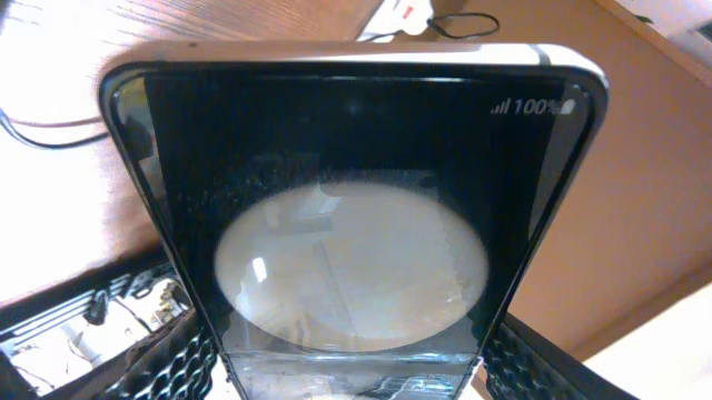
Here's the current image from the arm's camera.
Operator: Please determine how far apart the surface at [196, 331] and the surface at [185, 179] are. Answer in meters.
Robot: Around 0.039 meters.
Operator: What's the depth of the surface at [345, 190] in this frame, in meters?
Robot: Around 0.066 meters.
Operator: Let me know the depth of the surface at [673, 288]. Answer in meters.
Robot: Around 0.786 meters.
Operator: What's the z-distance of the surface at [659, 179] from the camera, in meters?
Robot: Around 0.759 meters.
Operator: How far is the surface at [185, 179] from me, looking through this camera, in meters?
Robot: Around 0.065 meters.
Operator: Is the camera closer to the surface at [90, 19] than to the surface at [229, 309]? Write 1 for yes and 0 for no.
Robot: 0
Operator: How far back from the lens is the surface at [196, 331], in meters?
Robot: Around 0.083 meters.
